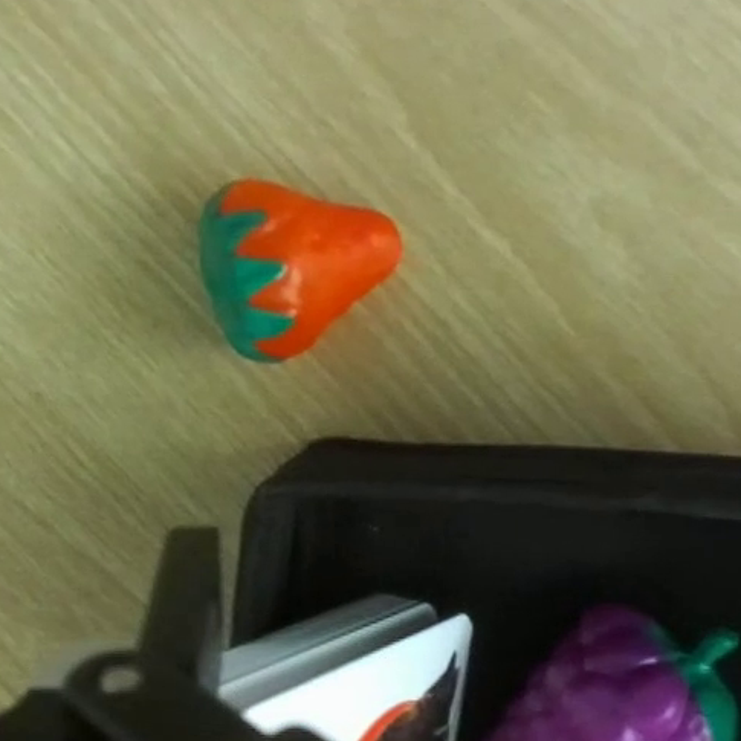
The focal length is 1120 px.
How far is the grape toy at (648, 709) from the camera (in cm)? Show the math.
Physical size ≈ 5.5 cm
Opposite edges: (506, 709), (737, 709)
Size in pixels = 737 − 506 = 231 px
Depth = focal length × physical size / size in pixels = 1120 × 5.5 / 231 = 26.7 cm
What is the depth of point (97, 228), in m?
0.311
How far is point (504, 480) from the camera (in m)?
0.255
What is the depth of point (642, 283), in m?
0.288
